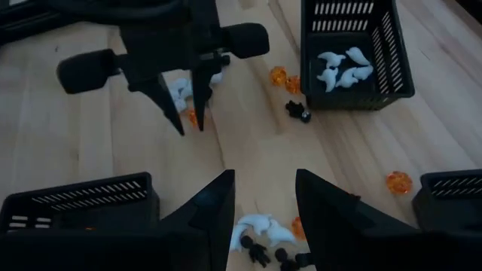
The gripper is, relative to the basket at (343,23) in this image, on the left.
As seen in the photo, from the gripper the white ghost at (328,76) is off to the right.
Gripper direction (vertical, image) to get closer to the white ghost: up.
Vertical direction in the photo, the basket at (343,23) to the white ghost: down.
